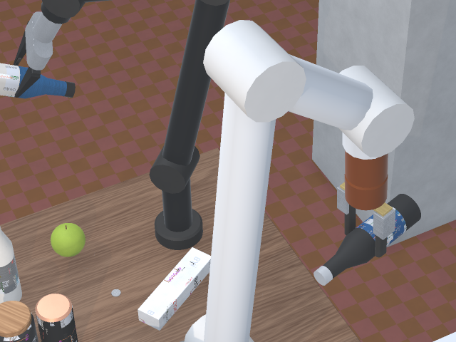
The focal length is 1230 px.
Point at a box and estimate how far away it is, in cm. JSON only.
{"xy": [174, 288], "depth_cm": 233.3}
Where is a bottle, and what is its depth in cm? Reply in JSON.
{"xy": [38, 87], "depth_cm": 233.6}
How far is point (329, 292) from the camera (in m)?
3.378
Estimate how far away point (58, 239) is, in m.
2.401
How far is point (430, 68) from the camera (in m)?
3.073
